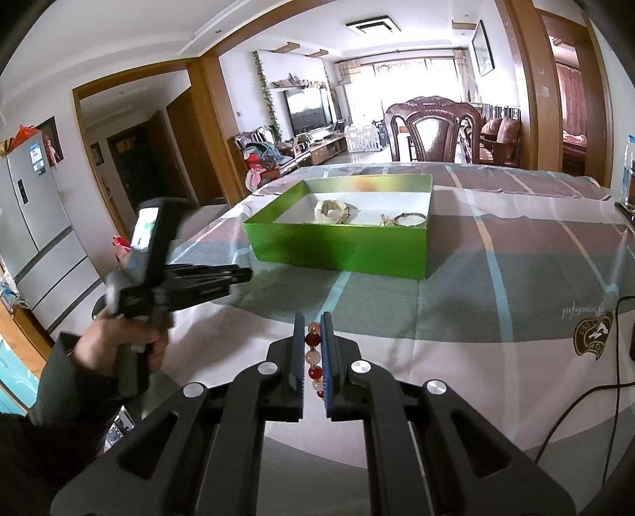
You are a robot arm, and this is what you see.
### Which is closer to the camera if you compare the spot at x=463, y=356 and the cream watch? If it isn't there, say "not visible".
spot at x=463, y=356

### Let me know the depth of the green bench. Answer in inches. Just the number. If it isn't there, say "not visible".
not visible

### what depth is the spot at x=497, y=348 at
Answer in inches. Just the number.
6.9

